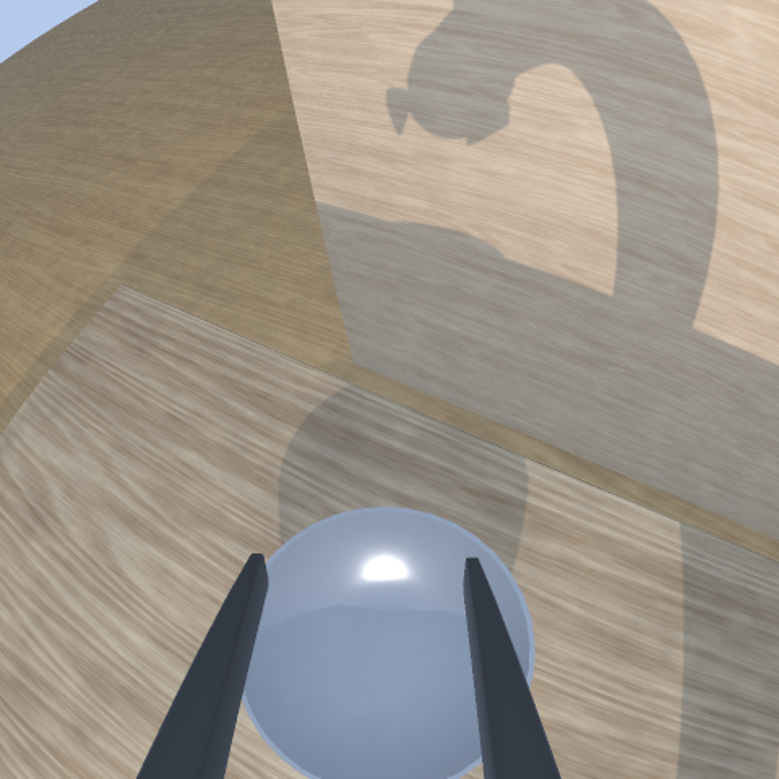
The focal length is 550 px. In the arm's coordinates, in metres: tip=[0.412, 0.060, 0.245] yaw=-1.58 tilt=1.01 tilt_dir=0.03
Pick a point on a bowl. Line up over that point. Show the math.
Bowl: pixel (375, 648)
Spot straight below the gripper: (404, 637)
Gap right in the picture ≈ -0.018 m
Gap up in the picture ≈ -0.008 m
Picture right, in the arm's axes = (cos(yaw), sin(yaw)) = (cos(-1.58), sin(-1.58)) = (-0.009, -1.000)
Picture up, in the arm's axes = (-sin(yaw), cos(yaw)) = (1.000, -0.009)
Move = gap right · picture right + gap up · picture up = -0.018 · (-0.009, -1.000) + (-0.008) · (1.000, -0.009) = (-0.008, 0.018) m
Target = tip + move = (0.412, 0.060) + (-0.008, 0.018) = (0.404, 0.078) m
Distance to move = √((-0.008)² + 0.018²) = 0.01970 m
Lined up to begin with (within 0.02 m)? 0.01970 < 0.02, so yes
